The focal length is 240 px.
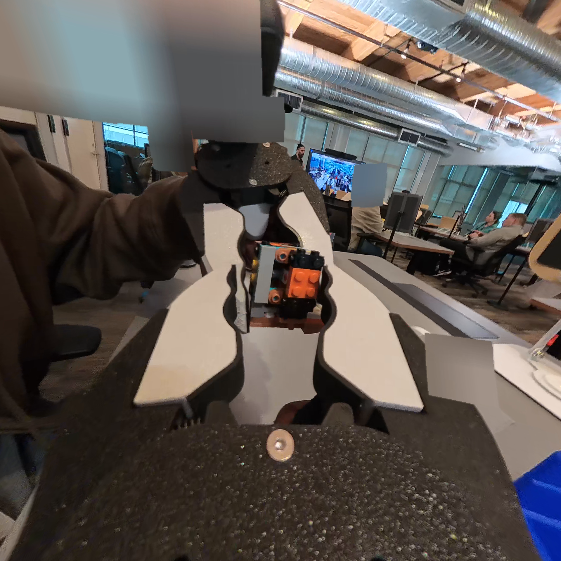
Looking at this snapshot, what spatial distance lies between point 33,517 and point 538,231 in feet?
14.18

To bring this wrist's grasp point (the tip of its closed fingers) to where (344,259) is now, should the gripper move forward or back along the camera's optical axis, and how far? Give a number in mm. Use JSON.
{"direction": "forward", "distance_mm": 672}

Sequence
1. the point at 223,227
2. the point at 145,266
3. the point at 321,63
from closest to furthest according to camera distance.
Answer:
the point at 223,227
the point at 145,266
the point at 321,63

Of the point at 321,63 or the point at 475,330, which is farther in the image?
the point at 321,63

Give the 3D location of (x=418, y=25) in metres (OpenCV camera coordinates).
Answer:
(1.280, -2.362, 2.183)

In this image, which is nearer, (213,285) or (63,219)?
(213,285)

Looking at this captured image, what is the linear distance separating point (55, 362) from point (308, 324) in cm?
148.6

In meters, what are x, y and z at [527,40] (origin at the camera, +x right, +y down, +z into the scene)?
(2.396, -2.328, 2.283)

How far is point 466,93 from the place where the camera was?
432.7 cm

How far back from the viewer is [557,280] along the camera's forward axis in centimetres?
40.3

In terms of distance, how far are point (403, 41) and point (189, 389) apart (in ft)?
17.28

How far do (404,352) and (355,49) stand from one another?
5568 mm

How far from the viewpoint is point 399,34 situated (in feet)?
10.87

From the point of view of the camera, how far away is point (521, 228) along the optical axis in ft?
9.80

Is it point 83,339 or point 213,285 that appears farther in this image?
point 83,339

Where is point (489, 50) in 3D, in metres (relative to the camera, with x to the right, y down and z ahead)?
(2.098, -2.313, 2.362)

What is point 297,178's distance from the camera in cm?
18.4

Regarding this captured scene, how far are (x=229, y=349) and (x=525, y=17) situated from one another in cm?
488.8

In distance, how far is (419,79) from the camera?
422.8 centimetres

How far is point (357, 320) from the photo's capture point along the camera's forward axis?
0.09 m

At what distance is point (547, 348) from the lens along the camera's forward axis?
4.937 feet

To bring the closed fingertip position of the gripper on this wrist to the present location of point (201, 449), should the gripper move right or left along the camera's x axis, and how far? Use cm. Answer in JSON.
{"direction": "left", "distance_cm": 1.6}

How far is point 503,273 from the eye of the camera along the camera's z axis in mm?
4307

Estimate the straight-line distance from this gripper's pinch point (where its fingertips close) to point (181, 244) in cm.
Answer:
17.8

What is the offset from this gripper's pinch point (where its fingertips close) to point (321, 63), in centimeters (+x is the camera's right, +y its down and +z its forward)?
(67.0, -355.3, 372.4)

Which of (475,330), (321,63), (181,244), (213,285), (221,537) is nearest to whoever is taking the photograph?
(221,537)

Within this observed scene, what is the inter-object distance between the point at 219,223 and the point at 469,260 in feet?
14.09
